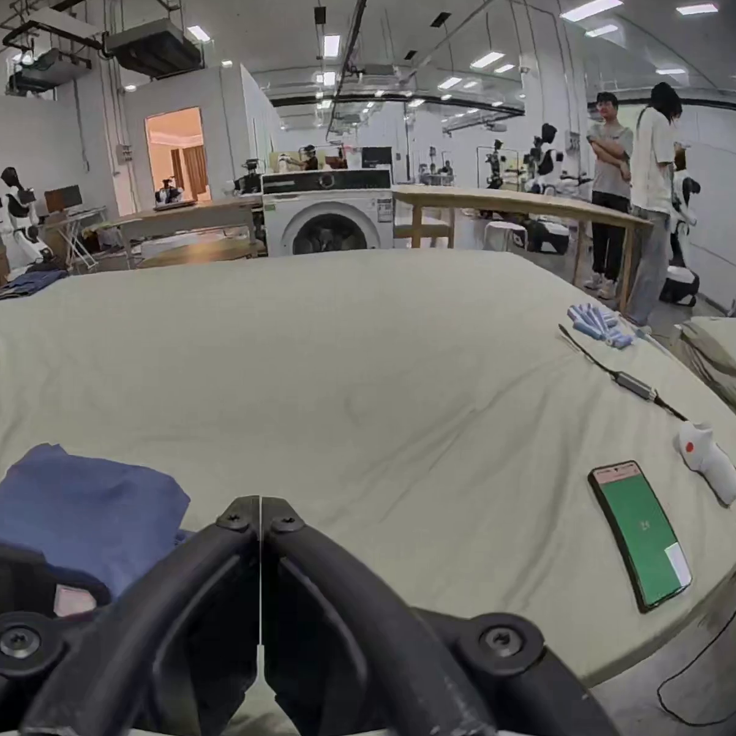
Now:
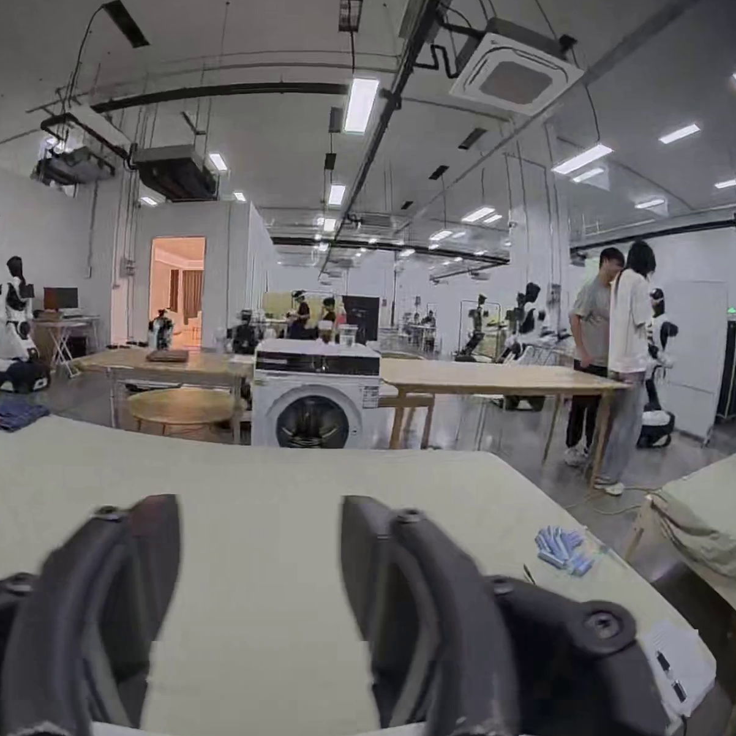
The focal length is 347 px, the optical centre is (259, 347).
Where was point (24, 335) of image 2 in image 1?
[34, 238]
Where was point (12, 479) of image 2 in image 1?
[33, 323]
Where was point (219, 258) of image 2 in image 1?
[217, 126]
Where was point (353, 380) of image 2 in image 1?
[365, 194]
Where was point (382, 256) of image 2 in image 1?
[391, 110]
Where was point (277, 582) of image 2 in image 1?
[299, 338]
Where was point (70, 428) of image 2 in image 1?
[88, 280]
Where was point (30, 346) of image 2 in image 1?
[42, 247]
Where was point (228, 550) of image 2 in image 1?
[247, 321]
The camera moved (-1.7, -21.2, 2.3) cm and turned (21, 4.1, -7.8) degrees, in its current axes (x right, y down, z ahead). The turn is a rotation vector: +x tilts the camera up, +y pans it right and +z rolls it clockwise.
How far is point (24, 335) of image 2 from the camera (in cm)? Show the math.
Match in image 1: (34, 238)
Lens distortion: too large to triangulate
Depth ≈ 341.9 cm
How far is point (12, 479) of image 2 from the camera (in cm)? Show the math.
Match in image 1: (33, 323)
Lens distortion: too large to triangulate
Depth ≈ 72.4 cm
